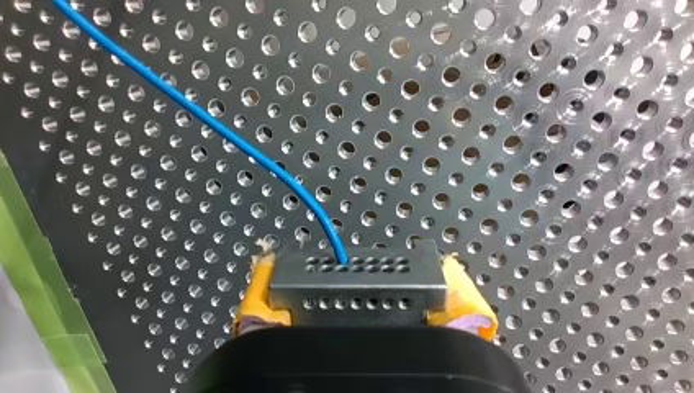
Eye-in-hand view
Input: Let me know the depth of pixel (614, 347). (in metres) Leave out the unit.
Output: 0.276
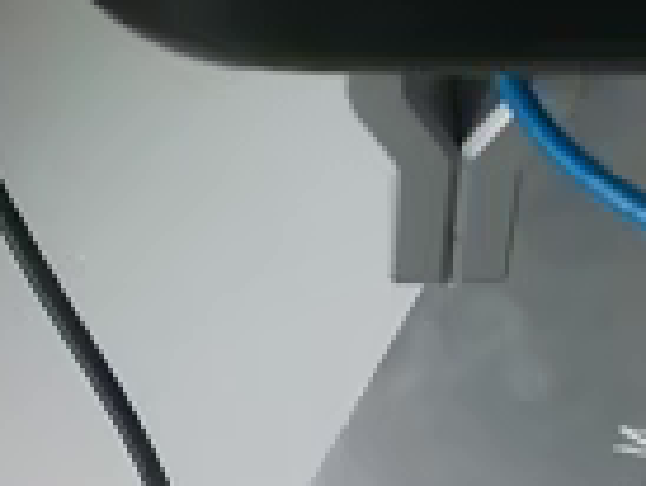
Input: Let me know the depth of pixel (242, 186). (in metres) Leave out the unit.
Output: 1.463
